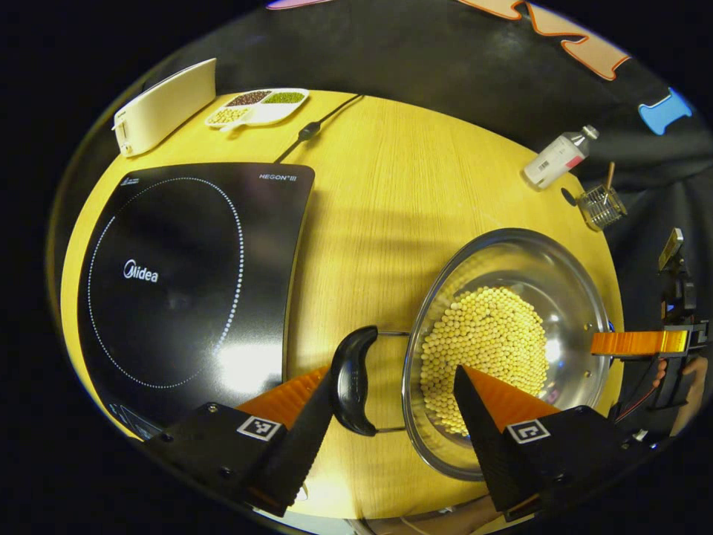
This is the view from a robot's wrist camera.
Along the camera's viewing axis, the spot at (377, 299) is 0.212 m out.
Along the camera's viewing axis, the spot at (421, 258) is 0.234 m out.
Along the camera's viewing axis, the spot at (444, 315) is 0.210 m out.
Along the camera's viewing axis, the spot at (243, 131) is 0.264 m out.
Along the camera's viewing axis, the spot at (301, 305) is 0.200 m out.
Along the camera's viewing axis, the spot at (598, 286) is 0.268 m out.
